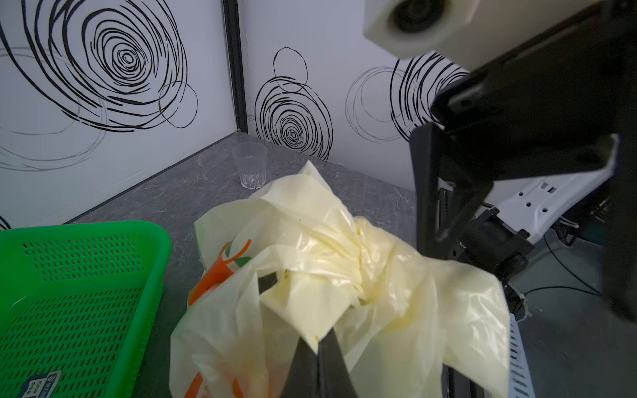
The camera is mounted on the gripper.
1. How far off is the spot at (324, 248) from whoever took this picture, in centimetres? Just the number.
11.3
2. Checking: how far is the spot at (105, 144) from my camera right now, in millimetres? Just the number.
499
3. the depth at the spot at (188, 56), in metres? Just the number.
0.612
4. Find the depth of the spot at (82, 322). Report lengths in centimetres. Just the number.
31.6
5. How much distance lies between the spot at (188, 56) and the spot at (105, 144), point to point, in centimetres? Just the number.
30.2
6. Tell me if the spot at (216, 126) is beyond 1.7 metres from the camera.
no
